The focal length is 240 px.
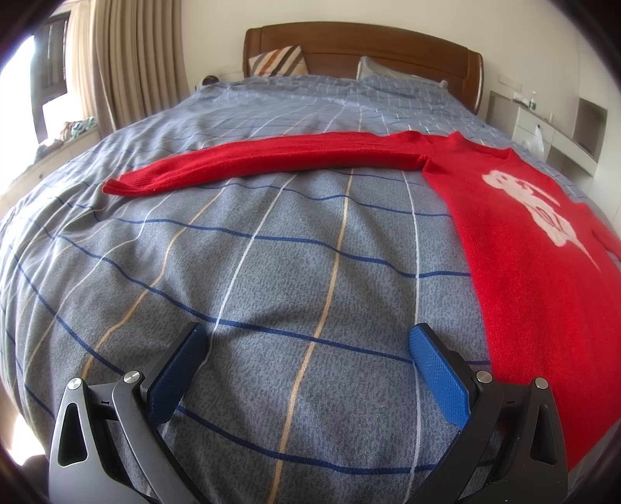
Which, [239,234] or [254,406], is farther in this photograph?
[239,234]

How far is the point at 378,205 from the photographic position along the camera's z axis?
161 millimetres

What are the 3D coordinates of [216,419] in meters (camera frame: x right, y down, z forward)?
(-0.033, 0.058, 0.068)

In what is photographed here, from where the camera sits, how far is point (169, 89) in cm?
150.8

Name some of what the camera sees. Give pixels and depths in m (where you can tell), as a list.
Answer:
- red sweater [524,248]
- grey-blue checked cover [272,271]: 0.115 m
- wooden headboard [364,43]

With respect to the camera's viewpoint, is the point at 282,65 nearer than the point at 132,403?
No

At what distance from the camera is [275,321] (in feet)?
0.315

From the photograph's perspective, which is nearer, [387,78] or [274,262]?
[274,262]

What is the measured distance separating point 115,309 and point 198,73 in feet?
8.028

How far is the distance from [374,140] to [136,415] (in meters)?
0.333

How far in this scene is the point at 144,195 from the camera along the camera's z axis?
179 mm

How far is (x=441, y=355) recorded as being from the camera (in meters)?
0.072

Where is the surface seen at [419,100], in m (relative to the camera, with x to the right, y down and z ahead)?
(0.602, -0.844, 0.979)

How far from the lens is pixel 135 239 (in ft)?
0.451

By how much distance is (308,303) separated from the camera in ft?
0.334

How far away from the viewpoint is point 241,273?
0.115 m

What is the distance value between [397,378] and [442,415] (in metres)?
0.025

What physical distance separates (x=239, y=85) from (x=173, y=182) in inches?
42.09
